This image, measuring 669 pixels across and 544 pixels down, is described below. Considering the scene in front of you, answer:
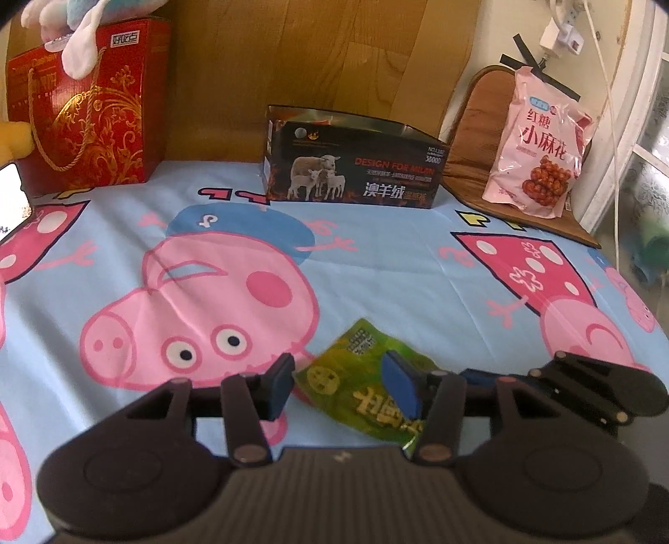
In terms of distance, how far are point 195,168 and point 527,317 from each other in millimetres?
384

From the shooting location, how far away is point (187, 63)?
0.933 feet

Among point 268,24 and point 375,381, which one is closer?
point 375,381

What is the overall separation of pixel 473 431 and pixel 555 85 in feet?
1.964

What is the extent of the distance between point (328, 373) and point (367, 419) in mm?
31

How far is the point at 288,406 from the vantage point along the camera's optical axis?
5.60 inches

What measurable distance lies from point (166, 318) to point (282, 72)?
13.35 inches

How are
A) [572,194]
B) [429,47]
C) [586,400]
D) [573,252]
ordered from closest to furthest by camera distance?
[586,400] < [429,47] < [573,252] < [572,194]

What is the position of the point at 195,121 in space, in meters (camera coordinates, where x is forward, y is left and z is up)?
(0.342, 0.196, 0.221)

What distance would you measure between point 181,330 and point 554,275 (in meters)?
0.369

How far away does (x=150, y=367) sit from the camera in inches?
5.41

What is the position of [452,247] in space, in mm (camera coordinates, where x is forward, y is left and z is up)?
(291, -108, 39)

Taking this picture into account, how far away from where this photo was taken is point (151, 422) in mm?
63

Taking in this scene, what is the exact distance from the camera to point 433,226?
317 mm

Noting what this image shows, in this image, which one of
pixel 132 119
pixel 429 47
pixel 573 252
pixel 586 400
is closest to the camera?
pixel 586 400

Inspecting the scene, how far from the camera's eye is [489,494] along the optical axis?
0.146 ft

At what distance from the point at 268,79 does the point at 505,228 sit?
1.203 ft

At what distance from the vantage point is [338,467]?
5.6 cm

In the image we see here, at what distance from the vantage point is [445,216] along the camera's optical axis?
1.133 feet

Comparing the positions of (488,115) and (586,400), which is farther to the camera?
(488,115)

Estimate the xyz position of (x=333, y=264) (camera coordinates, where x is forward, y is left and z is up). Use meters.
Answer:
(0.232, 0.006, 0.017)

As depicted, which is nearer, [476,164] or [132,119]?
[132,119]

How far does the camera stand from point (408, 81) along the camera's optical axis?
1.186 feet
